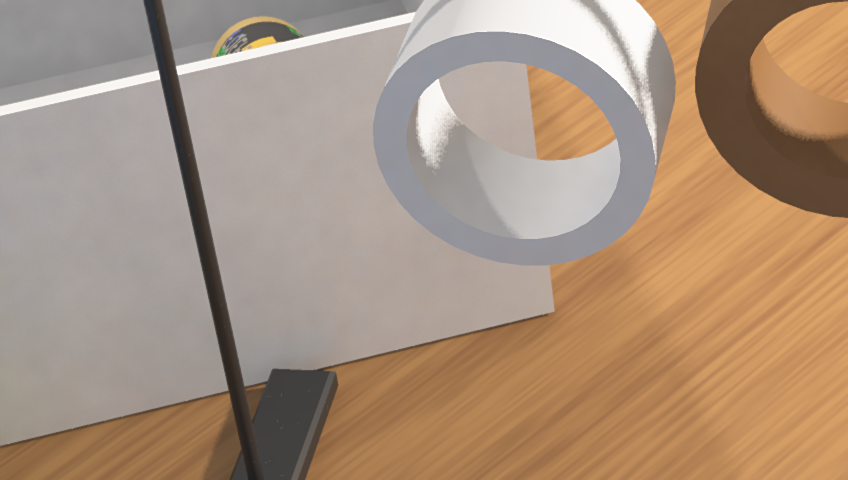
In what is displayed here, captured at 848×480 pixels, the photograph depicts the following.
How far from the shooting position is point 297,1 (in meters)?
1.385

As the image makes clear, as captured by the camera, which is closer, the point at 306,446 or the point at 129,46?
the point at 306,446

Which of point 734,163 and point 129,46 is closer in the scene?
point 734,163

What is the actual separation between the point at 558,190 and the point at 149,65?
49.7cm

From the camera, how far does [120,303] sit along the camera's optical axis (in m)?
1.110

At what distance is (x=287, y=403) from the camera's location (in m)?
1.124

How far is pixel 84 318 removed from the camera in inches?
43.72

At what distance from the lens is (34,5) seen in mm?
1350

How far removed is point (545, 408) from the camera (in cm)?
111.8

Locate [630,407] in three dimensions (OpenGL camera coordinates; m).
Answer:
(0.090, -0.073, -1.112)

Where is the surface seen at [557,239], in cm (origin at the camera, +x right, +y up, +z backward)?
(4.7, 0.0, -90.3)

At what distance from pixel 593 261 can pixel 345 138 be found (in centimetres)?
16.7

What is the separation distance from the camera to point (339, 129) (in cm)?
108.4

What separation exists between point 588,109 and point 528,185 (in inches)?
14.73

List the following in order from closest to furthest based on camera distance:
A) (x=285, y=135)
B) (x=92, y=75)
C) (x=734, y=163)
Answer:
(x=734, y=163) → (x=285, y=135) → (x=92, y=75)

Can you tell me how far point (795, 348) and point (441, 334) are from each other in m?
0.160

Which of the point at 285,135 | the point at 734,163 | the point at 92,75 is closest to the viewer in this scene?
the point at 734,163

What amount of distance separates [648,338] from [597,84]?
309mm

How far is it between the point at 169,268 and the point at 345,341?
94 millimetres

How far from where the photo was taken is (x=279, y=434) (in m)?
1.108

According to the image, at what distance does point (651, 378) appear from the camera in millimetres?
1126

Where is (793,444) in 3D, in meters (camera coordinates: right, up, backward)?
(0.157, -0.087, -1.080)
